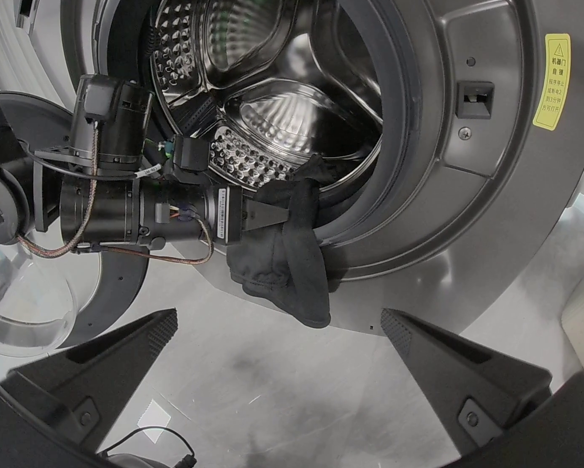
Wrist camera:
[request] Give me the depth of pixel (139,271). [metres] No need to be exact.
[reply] 0.33 m.
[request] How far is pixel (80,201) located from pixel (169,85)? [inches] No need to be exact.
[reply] 16 in.
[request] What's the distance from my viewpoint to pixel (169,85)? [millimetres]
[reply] 356 mm.
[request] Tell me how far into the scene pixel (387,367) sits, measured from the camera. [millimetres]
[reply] 400 mm.
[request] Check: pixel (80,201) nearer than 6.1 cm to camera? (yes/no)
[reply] No.
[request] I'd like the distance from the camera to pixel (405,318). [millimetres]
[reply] 91 mm.
